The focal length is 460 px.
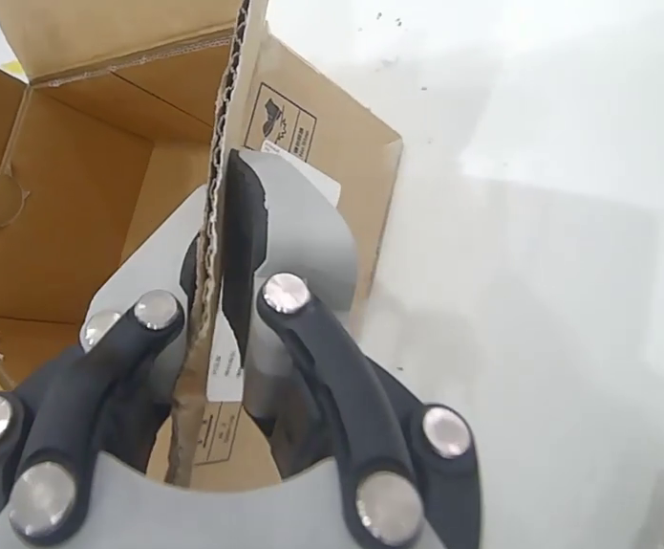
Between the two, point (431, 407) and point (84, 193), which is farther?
point (84, 193)

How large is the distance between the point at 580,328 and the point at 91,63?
1.087 feet

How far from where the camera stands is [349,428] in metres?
0.073

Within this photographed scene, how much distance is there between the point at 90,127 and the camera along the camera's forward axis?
371mm

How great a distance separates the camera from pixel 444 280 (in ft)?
1.012

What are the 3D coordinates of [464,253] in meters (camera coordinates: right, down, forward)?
(0.077, -0.012, 0.304)

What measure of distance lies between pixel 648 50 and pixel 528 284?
142 millimetres

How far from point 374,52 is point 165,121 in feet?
0.584

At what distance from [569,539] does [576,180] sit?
180 mm

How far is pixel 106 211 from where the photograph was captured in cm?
40.6

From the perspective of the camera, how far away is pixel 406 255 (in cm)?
32.3

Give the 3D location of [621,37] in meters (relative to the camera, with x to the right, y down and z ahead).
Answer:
(0.162, -0.131, 0.269)

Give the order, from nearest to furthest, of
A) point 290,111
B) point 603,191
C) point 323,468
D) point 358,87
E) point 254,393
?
1. point 323,468
2. point 254,393
3. point 290,111
4. point 603,191
5. point 358,87

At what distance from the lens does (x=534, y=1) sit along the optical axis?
294 mm

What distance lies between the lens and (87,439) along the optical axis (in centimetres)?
6.5

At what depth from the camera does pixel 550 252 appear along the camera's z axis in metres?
0.280

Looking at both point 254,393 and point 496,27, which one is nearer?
point 254,393

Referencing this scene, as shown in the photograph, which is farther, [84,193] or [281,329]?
[84,193]

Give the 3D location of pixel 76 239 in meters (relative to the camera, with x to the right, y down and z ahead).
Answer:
(-0.238, -0.027, 0.391)

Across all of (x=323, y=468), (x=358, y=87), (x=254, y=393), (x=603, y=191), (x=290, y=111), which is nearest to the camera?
(x=323, y=468)

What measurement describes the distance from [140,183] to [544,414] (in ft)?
1.212

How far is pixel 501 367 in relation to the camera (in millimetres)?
288

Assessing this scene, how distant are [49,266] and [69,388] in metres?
0.378
